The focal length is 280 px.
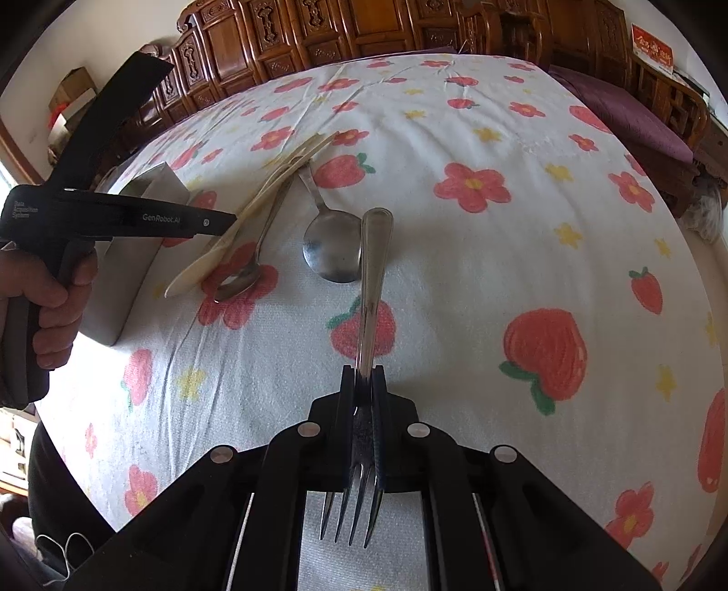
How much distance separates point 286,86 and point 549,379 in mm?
610

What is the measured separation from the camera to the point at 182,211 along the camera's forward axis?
0.125 meters

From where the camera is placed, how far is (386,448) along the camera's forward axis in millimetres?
75

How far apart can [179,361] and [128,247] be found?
0.462 feet

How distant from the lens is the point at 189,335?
0.170m

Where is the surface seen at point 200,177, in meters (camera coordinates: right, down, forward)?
(-0.206, -0.164, 0.286)

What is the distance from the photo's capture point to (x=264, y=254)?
18.7 cm

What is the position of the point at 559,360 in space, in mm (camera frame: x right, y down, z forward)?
(98, 27, 113)

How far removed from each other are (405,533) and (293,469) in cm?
7.5

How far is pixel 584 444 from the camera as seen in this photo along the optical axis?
0.090 m

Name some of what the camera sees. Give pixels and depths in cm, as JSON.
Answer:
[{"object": "fork", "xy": [371, 291], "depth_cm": 14.8}, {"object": "steel spoon", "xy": [331, 247], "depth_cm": 15.6}, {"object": "cloth", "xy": [478, 282], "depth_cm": 14.2}]

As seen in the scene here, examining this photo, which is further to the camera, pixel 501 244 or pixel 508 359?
pixel 501 244

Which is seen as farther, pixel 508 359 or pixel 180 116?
pixel 180 116

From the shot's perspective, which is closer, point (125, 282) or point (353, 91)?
point (125, 282)

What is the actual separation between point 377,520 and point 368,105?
38.2 cm

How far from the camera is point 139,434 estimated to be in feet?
0.465

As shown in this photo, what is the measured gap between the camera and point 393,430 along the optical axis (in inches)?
3.23

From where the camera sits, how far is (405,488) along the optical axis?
0.218 ft
